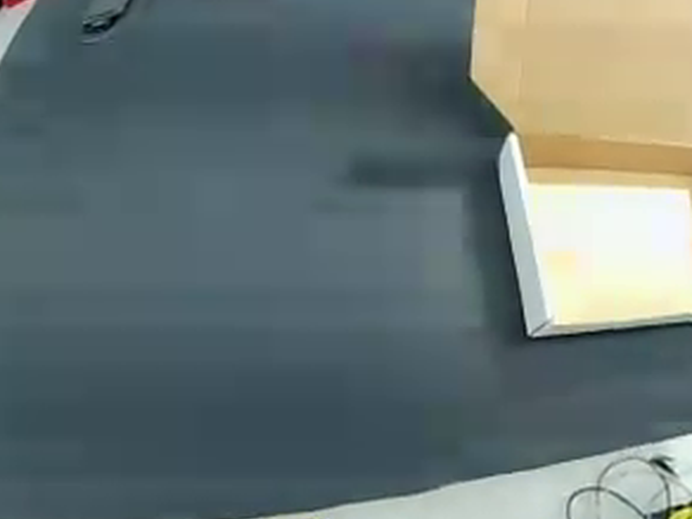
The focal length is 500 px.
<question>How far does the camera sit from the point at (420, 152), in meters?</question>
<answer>About 0.374 m</answer>
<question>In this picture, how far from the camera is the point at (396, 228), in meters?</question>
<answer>About 0.349 m</answer>
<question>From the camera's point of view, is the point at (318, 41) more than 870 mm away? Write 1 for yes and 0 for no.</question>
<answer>0</answer>
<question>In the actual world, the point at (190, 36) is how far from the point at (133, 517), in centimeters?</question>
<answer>About 41.0 cm</answer>
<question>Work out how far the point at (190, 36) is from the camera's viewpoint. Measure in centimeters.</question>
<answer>About 44.6 cm</answer>
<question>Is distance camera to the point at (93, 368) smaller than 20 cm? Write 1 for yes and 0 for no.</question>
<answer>0</answer>
